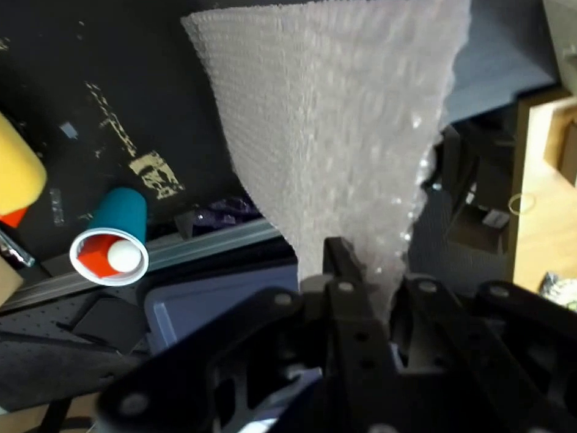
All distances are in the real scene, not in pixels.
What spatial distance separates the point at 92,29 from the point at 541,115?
60.4 centimetres

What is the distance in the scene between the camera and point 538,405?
0.252 ft

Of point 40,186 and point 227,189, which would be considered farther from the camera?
point 227,189

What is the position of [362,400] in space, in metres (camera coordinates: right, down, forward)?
(0.013, 0.031, 0.077)

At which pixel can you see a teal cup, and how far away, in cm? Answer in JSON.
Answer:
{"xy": [124, 211], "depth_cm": 60.9}

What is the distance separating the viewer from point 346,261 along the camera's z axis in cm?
14.9

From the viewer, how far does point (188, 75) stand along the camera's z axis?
0.568 metres

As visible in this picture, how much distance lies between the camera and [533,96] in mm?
649

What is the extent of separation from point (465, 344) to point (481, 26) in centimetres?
58.8

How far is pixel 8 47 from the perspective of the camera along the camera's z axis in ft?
1.720

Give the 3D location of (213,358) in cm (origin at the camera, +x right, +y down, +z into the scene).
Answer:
(-1.6, 3.1, 9.6)

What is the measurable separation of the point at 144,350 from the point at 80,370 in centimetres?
15.1

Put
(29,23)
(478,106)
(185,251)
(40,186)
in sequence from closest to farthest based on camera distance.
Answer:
1. (29,23)
2. (40,186)
3. (478,106)
4. (185,251)

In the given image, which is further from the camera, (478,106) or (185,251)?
(185,251)

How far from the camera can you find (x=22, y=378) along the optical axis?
834 mm

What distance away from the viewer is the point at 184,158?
2.110 feet

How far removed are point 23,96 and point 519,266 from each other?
849mm

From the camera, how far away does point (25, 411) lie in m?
0.831
